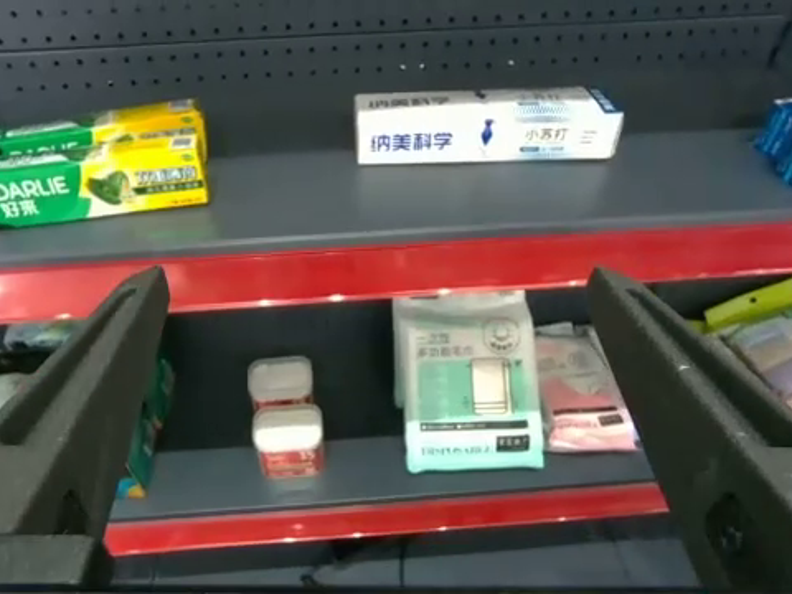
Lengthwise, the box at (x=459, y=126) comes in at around 8 in.
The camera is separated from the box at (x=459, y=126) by 17 in.
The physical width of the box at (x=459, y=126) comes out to 2 in.
